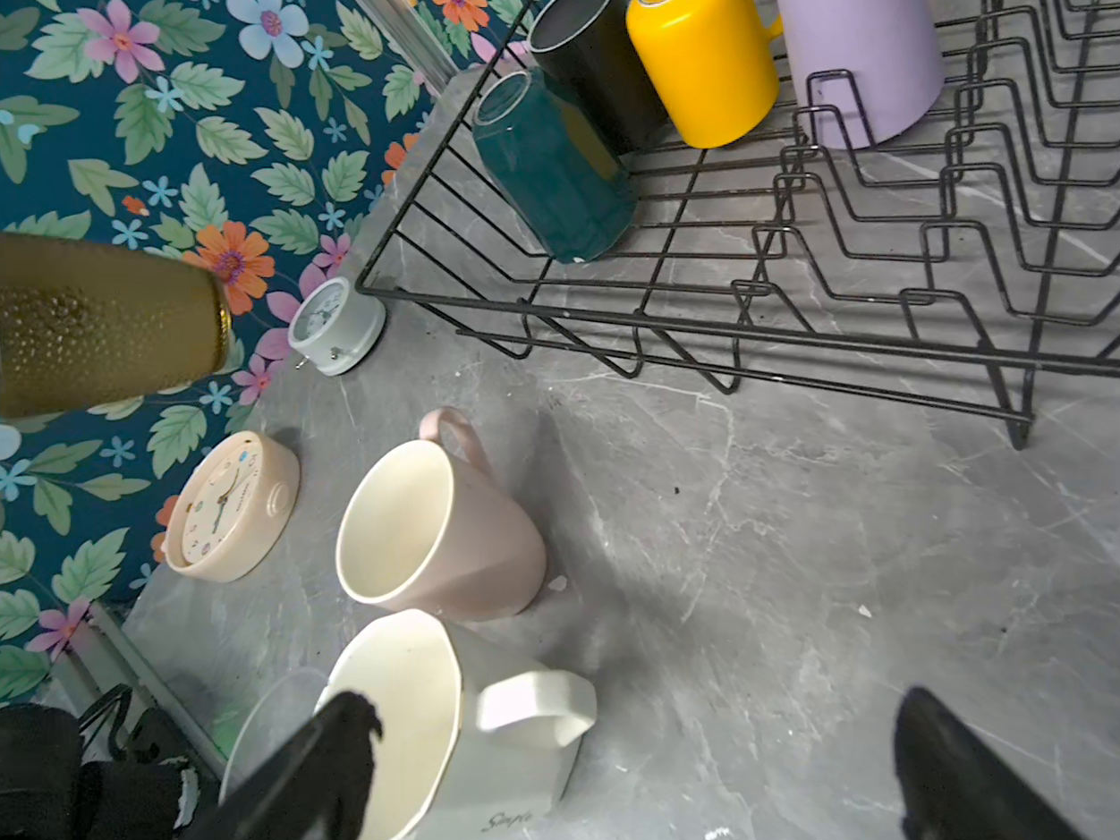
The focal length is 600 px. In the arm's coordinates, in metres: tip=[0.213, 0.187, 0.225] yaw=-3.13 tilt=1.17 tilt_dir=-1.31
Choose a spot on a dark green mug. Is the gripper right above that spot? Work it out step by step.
Dark green mug: at (547, 156)
Going straight down, the gripper lands at: (884, 793)
Error right in the picture ≈ -0.106 m
Error up in the picture ≈ 0.324 m
Picture right, in the arm's axes = (cos(yaw), sin(yaw)) = (cos(-3.13), sin(-3.13)) = (-1.000, -0.012)
Picture up, in the arm's axes = (-sin(yaw), cos(yaw)) = (0.012, -1.000)
Move = error right × picture right + error up × picture up = -0.106 × (-1.000, -0.012) + 0.324 × (0.012, -1.000) = (0.110, -0.323) m
Goal = tip + move = (0.213, 0.187) + (0.110, -0.323) = (0.323, -0.136) m
Distance to move = √(0.110² + (-0.323)²) = 0.341 m
Lined up (within 0.02 m)? 0.341 ≥ 0.02, so no
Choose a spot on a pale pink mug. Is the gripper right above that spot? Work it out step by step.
Pale pink mug: at (439, 547)
Going straight down, the gripper lands at: (884, 793)
Error right in the picture ≈ -0.160 m
Error up in the picture ≈ 0.093 m
Picture right, in the arm's axes = (cos(yaw), sin(yaw)) = (cos(-3.13), sin(-3.13)) = (-1.000, -0.012)
Picture up, in the arm's axes = (-sin(yaw), cos(yaw)) = (0.012, -1.000)
Move = error right × picture right + error up × picture up = -0.160 × (-1.000, -0.012) + 0.093 × (0.012, -1.000) = (0.161, -0.091) m
Goal = tip + move = (0.213, 0.187) + (0.161, -0.091) = (0.374, 0.096) m
Distance to move = √(0.161² + (-0.091)²) = 0.185 m
Lined up (within 0.02 m)? 0.185 ≥ 0.02, so no
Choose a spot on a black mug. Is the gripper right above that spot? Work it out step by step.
Black mug: at (582, 48)
Going straight down, the gripper lands at: (884, 793)
Error right in the picture ≈ -0.077 m
Error up in the picture ≈ 0.412 m
Picture right, in the arm's axes = (cos(yaw), sin(yaw)) = (cos(-3.13), sin(-3.13)) = (-1.000, -0.012)
Picture up, in the arm's axes = (-sin(yaw), cos(yaw)) = (0.012, -1.000)
Move = error right × picture right + error up × picture up = -0.077 × (-1.000, -0.012) + 0.412 × (0.012, -1.000) = (0.082, -0.411) m
Goal = tip + move = (0.213, 0.187) + (0.082, -0.411) = (0.295, -0.224) m
Distance to move = √(0.082² + (-0.411)²) = 0.419 m
Lined up (within 0.02 m)? 0.419 ≥ 0.02, so no
